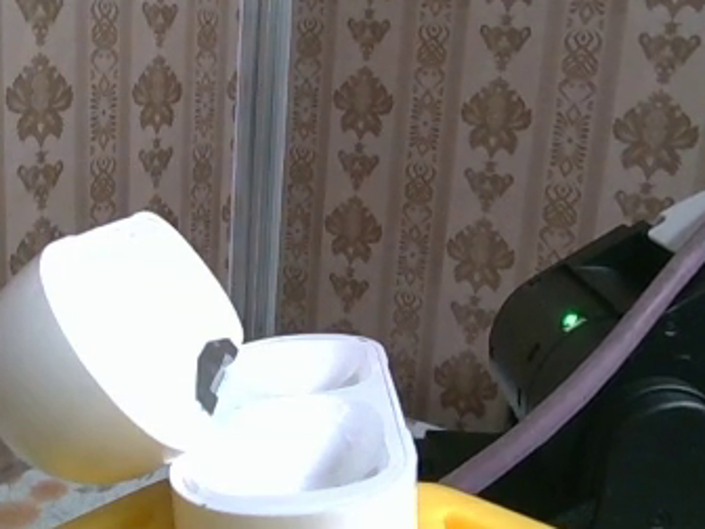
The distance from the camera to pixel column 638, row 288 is 25 centimetres.
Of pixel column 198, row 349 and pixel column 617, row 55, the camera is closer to pixel column 198, row 349.
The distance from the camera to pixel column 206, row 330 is 9 centimetres.
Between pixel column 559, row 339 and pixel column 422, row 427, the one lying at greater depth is pixel column 422, row 427.
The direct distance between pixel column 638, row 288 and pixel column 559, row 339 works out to 3 centimetres.
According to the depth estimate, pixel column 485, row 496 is 25 centimetres from the camera.
